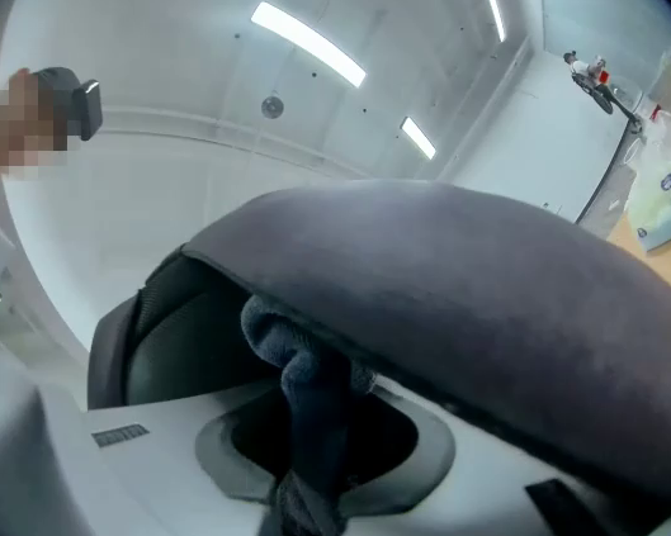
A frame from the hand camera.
i need the depth for pixel x=234, y=121
Roughly is fine. Write numbers in words.
one hundred seventy-two centimetres
Given pixel x=376, y=117 and pixel x=316, y=110, return the one farther from the camera.
pixel x=376, y=117
Guess how far pixel x=214, y=216 is from the lens. Roughly is fine. Write numbers in words.
two hundred thirty-four centimetres
